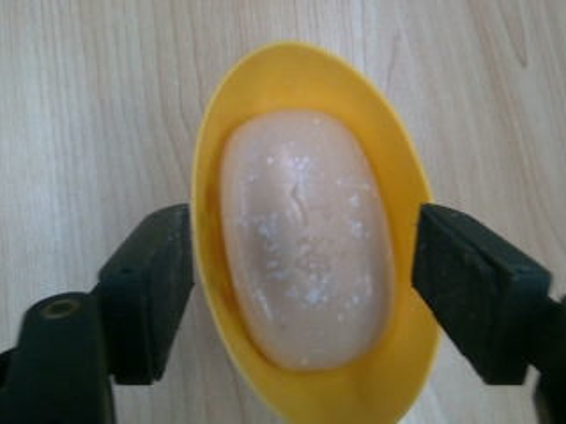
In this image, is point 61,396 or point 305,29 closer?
point 61,396

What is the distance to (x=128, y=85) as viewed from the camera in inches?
7.22

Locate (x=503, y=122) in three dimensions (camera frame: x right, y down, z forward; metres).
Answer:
(0.101, -0.041, 0.179)

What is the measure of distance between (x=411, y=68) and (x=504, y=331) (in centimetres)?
14.7

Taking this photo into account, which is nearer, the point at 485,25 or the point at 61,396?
the point at 61,396

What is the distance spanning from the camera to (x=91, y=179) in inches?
7.01

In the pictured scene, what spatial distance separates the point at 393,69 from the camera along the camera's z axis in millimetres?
183

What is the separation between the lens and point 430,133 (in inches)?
7.02

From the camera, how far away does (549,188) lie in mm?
174

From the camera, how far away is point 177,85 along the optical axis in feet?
0.600

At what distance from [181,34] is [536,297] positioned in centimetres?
18.3

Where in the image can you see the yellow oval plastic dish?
(315, 232)

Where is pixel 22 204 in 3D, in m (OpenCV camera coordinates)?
(-0.123, -0.004, 0.177)

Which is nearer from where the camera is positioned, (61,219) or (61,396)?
(61,396)

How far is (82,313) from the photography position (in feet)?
0.205

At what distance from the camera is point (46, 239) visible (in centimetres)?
17.5

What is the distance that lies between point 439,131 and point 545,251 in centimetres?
7.0

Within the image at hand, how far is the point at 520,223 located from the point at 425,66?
0.084 m
